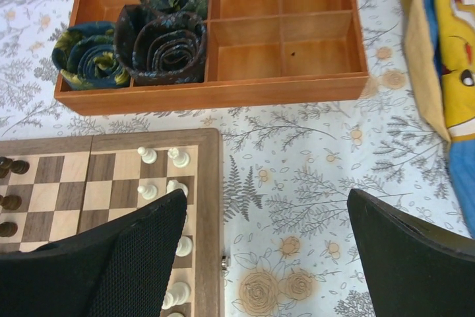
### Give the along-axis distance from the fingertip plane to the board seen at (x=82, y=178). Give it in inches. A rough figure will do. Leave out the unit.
4

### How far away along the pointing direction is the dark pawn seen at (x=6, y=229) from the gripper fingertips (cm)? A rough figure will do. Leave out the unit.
5

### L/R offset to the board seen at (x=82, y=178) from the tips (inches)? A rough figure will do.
left: 8

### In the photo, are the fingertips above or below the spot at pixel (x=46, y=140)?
below

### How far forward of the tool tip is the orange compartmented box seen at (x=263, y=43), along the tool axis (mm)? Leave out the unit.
272

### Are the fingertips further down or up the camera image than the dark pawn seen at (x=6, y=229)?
up

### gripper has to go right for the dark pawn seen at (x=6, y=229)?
no

